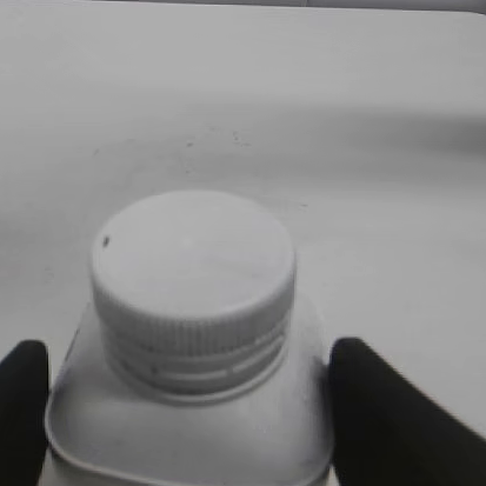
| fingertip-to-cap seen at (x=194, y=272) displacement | Right: 0 mm / up: 33 mm / back: 13 mm. |
